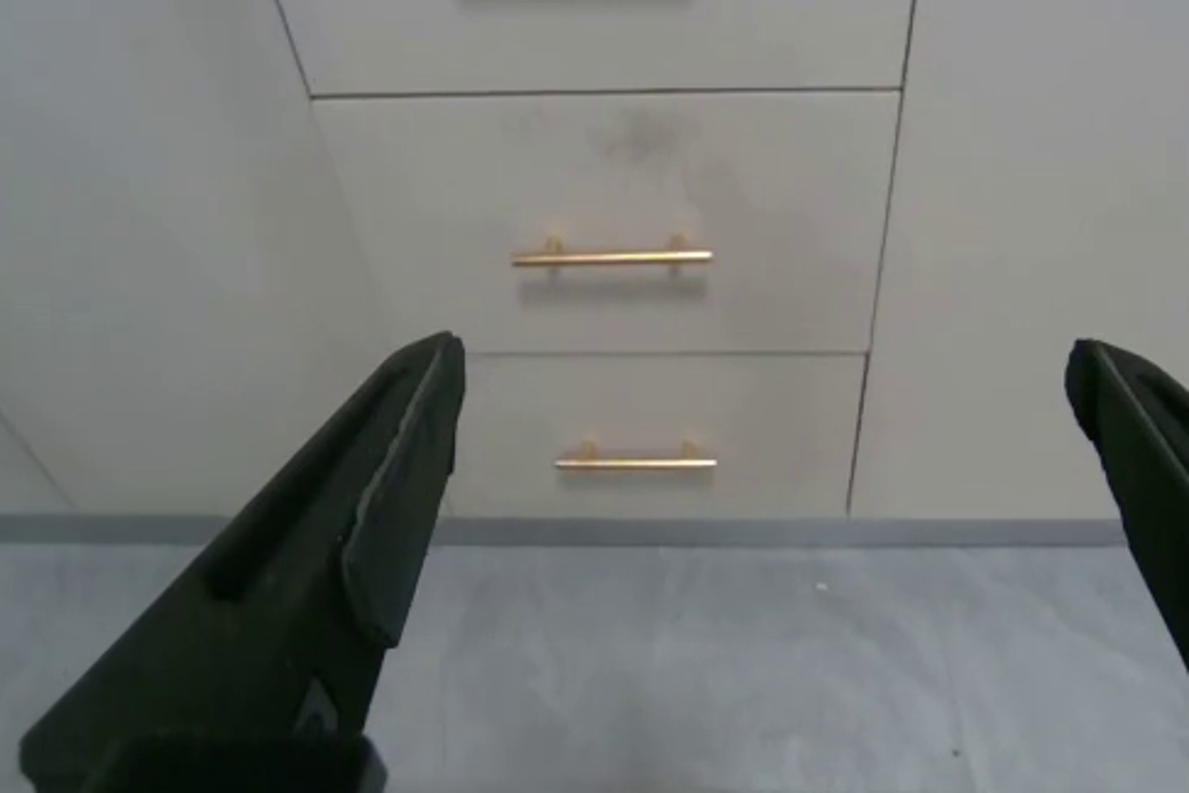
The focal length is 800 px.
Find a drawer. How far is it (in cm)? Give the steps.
Location: (747, 172)
Edges: (355, 222), (881, 222)
Apparent span = 881 − 355 = 526 px
Real span ≈ 39.7 cm
Distance from the camera = focal length × real span / apparent span = 800 × 39.7 / 526 = 60.4 cm
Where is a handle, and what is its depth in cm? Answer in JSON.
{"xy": [583, 458], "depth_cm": 77.5}
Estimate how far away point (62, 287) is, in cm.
64.6
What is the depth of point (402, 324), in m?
0.669
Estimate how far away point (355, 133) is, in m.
0.558
